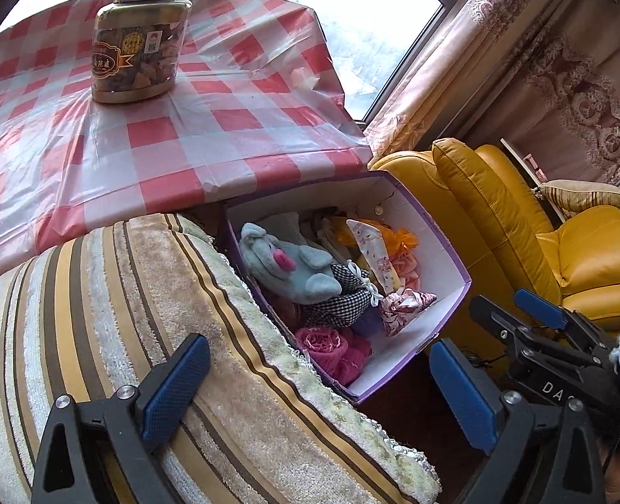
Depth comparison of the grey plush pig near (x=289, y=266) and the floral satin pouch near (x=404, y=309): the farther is the floral satin pouch.
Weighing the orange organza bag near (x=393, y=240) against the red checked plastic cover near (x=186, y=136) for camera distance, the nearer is the red checked plastic cover.
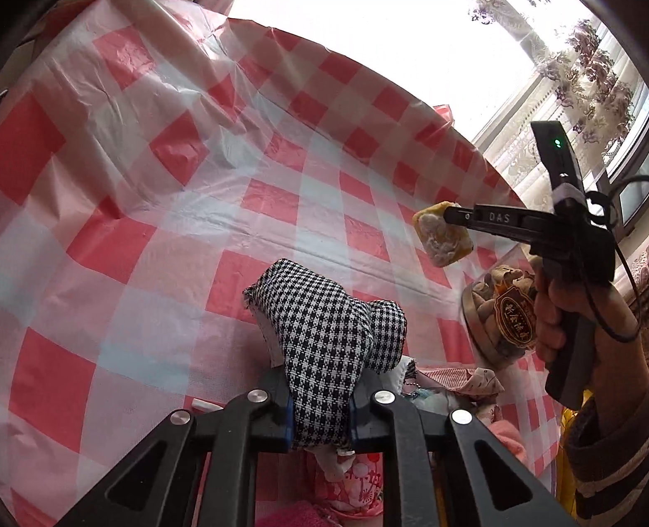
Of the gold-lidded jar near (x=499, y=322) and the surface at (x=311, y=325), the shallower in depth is the surface at (x=311, y=325).
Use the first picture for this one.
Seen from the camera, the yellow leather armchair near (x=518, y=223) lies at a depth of 498 millimetres.
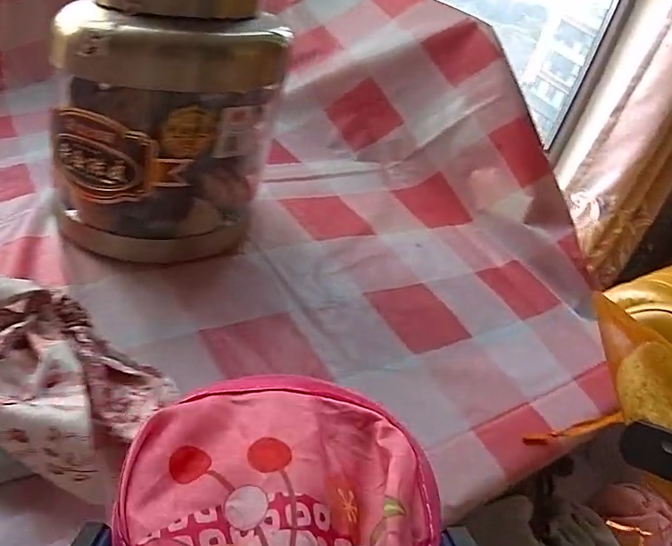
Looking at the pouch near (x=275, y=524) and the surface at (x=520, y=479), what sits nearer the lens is the pouch near (x=275, y=524).
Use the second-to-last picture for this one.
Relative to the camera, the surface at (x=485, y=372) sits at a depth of 177 millimetres.
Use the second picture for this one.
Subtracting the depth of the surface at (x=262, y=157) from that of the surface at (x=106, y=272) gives -166 millimetres.
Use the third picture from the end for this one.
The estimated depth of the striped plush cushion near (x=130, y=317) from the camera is 99 millimetres.
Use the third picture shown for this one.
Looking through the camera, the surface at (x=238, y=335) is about 292 millimetres away.
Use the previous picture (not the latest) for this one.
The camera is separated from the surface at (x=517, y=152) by 471 millimetres.
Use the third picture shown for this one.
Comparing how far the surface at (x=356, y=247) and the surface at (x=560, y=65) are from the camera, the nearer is the surface at (x=356, y=247).
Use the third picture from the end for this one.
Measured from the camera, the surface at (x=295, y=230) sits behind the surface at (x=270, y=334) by 195 millimetres.
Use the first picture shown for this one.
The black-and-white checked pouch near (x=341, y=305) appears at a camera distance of 286 millimetres.
